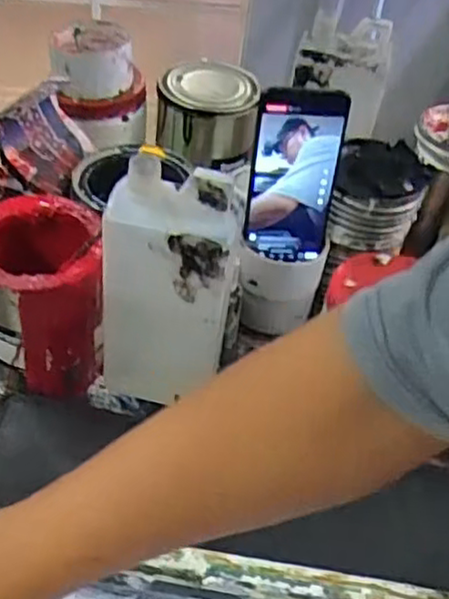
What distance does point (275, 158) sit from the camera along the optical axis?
2.006 ft

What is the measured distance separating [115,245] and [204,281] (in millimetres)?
70

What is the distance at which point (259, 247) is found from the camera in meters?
0.65

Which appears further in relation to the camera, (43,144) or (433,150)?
(433,150)

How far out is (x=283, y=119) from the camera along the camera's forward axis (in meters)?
0.60

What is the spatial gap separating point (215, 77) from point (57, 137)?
0.19 meters

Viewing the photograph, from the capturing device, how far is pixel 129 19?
2.08 metres

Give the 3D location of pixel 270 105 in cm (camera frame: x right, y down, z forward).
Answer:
(3.7, -16.2, 59.1)

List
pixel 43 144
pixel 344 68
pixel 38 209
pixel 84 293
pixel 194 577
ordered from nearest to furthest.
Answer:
pixel 194 577, pixel 84 293, pixel 38 209, pixel 43 144, pixel 344 68

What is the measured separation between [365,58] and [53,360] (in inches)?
17.52

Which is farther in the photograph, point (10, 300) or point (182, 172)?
point (182, 172)

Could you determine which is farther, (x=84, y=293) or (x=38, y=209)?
(x=38, y=209)

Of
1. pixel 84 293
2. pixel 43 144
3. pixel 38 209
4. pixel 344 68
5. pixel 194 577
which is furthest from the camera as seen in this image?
pixel 344 68

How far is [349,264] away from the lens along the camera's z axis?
21.16 inches

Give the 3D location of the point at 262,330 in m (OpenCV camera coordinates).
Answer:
(0.037, 0.031, 0.684)

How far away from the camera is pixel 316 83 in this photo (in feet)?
2.36

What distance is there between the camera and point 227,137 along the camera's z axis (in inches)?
30.25

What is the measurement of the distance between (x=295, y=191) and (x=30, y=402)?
0.981 ft

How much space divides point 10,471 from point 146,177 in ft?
0.86

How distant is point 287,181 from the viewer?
626mm

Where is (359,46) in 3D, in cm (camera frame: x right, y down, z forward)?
(13.6, -25.7, 73.0)

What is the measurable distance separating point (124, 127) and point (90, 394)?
27.4cm

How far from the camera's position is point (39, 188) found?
24.26 inches
